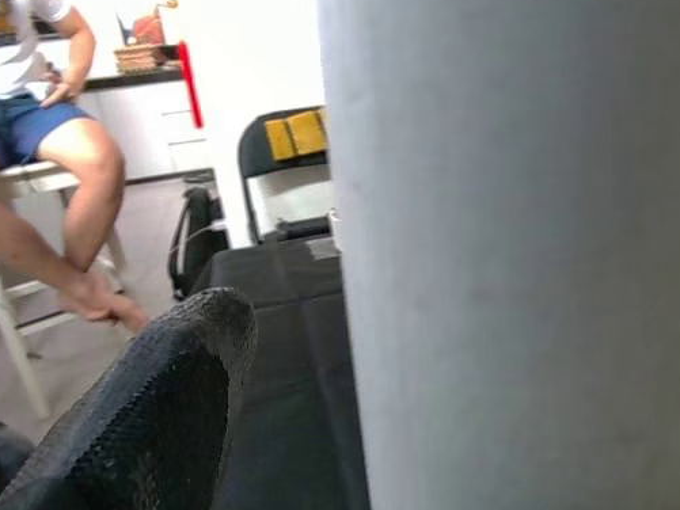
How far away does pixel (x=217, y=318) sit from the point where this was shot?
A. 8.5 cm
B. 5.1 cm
A
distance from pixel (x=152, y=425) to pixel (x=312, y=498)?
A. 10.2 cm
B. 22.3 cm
B
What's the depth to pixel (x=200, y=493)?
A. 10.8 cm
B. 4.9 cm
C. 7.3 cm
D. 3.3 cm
C
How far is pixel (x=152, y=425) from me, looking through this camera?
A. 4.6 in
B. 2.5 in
B
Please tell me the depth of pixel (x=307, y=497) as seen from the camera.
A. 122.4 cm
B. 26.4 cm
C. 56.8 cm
B
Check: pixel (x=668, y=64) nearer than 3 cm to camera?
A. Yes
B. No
B
